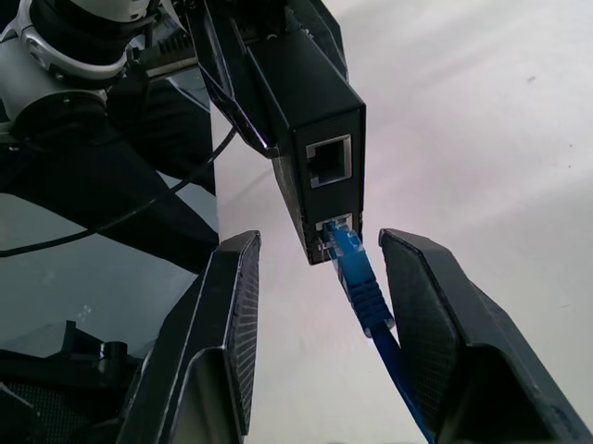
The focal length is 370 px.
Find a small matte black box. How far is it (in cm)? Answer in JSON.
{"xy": [310, 152], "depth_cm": 8.2}
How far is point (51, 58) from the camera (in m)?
0.207
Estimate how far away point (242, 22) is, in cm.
10.8
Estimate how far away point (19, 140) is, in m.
0.245
